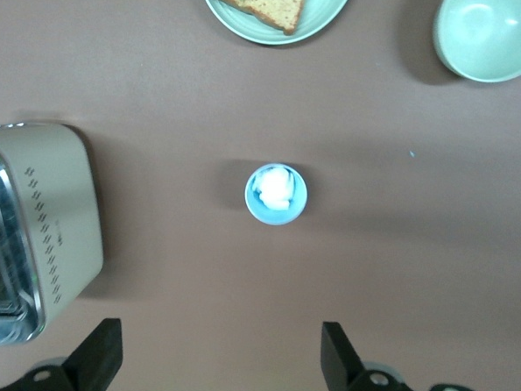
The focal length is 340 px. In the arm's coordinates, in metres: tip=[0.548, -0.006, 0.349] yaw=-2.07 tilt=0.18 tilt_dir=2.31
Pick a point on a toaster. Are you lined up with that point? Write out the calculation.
Toaster: at (31, 251)
Going straight down, the gripper lands at: (249, 198)
Gap right in the image ≈ -0.232 m
Gap up in the image ≈ -0.030 m
Image right, in the arm's axes = (cos(yaw), sin(yaw)) = (cos(-2.07), sin(-2.07)) = (-0.479, -0.878)
Image up, in the arm's axes = (-sin(yaw), cos(yaw)) = (0.878, -0.479)
Move = gap right * image right + gap up * image up = -0.232 * (-0.479, -0.878) + (-0.030) * (0.878, -0.479) = (0.085, 0.218) m
Goal = tip + move = (0.548, -0.006) + (0.085, 0.218) = (0.633, 0.212) m
Distance to move = sqrt(0.085^2 + 0.218^2) = 0.234 m
Lined up (within 0.02 m)? 0.234 >= 0.02, so no
